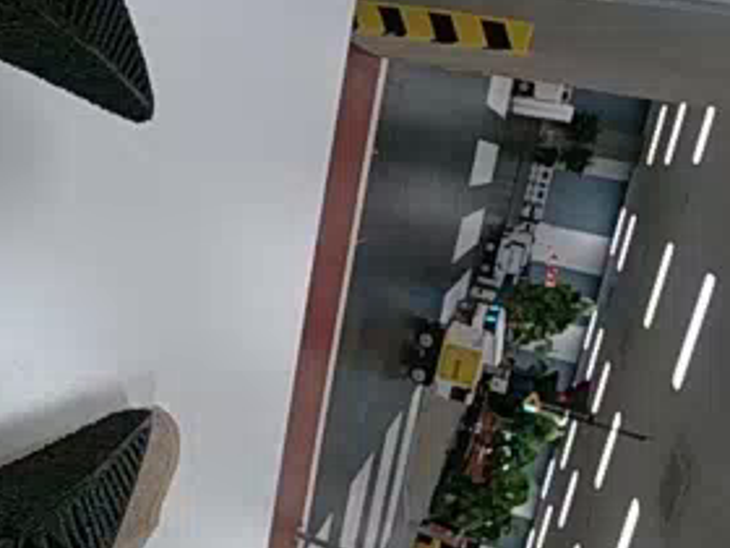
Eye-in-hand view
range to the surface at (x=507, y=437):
11.38 m
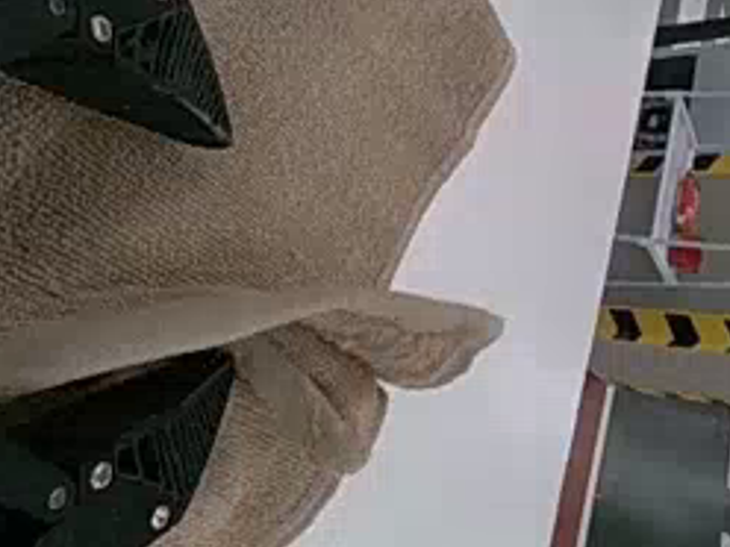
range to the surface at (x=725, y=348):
1.89 m
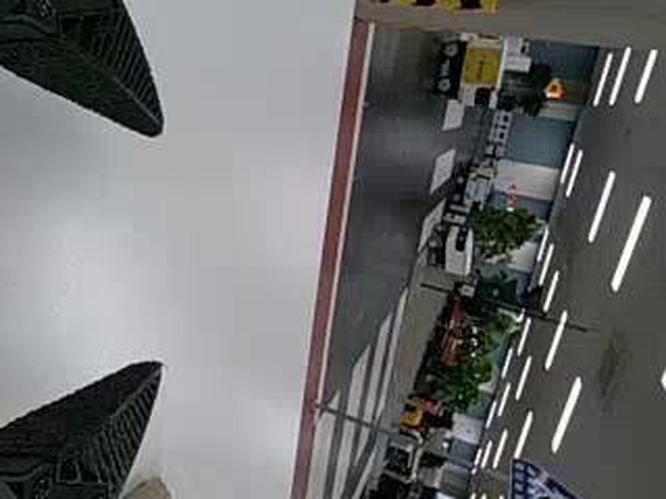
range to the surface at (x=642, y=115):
6.80 m
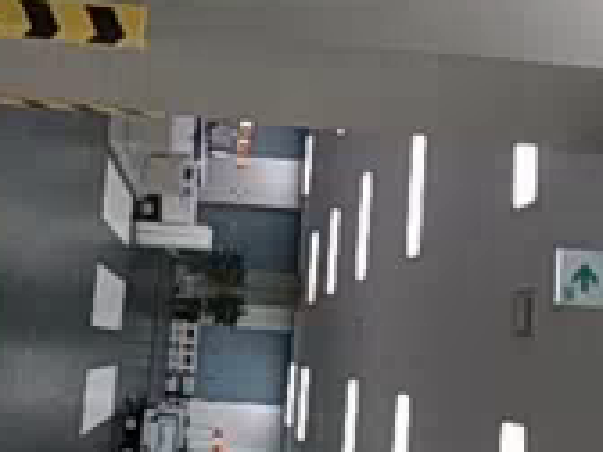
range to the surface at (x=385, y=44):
2.29 m
